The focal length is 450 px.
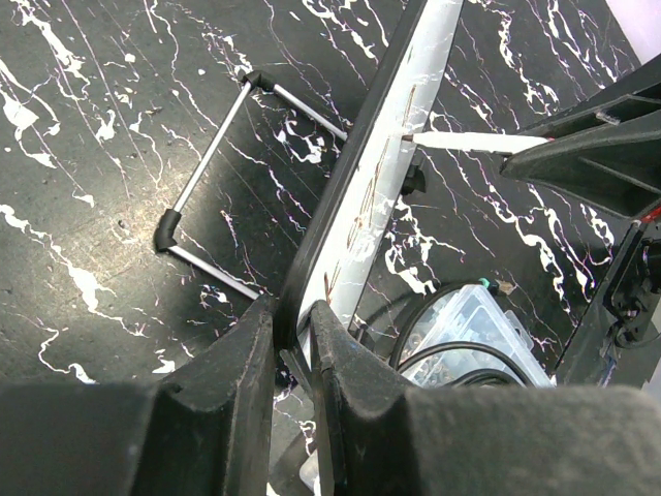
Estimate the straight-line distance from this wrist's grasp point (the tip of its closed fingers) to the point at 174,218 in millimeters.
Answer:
168

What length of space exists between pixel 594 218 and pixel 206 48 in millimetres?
462

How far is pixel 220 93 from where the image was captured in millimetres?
319

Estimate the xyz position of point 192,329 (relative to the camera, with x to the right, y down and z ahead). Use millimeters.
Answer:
(-90, 53, 285)

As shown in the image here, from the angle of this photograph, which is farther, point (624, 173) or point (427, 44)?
point (624, 173)

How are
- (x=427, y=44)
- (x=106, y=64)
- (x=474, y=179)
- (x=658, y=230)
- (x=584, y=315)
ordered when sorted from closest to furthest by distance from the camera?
1. (x=427, y=44)
2. (x=106, y=64)
3. (x=474, y=179)
4. (x=584, y=315)
5. (x=658, y=230)

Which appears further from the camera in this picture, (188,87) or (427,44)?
(188,87)

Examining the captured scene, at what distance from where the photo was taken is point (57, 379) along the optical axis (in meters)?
0.24

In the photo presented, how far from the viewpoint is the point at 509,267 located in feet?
1.47

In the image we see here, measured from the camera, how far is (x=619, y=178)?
255mm

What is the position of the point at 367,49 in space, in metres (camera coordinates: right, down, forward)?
(0.032, -0.175, 0.396)

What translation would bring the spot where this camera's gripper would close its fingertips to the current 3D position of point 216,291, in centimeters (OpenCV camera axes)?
(-6.4, 1.0, 14.8)

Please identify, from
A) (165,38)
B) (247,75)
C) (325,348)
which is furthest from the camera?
(247,75)

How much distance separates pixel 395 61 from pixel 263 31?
0.24m

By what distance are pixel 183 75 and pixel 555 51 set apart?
1.488 ft

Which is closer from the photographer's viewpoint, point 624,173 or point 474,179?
point 624,173

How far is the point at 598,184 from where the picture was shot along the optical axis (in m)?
0.26

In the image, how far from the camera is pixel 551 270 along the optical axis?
47.9 cm

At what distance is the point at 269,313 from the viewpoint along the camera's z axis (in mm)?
122

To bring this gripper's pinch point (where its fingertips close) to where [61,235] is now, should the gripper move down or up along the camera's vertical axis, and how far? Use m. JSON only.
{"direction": "up", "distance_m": 0.027}

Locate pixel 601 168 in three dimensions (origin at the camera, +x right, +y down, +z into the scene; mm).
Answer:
(142, -42, 244)

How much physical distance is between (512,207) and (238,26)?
31.1cm

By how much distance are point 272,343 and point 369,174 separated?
0.07 metres

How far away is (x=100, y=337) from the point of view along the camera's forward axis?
0.26 metres

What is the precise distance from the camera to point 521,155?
0.25 meters

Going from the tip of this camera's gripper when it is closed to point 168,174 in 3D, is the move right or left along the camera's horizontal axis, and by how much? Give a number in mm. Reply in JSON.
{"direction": "left", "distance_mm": 95}

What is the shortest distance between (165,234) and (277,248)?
8.0cm
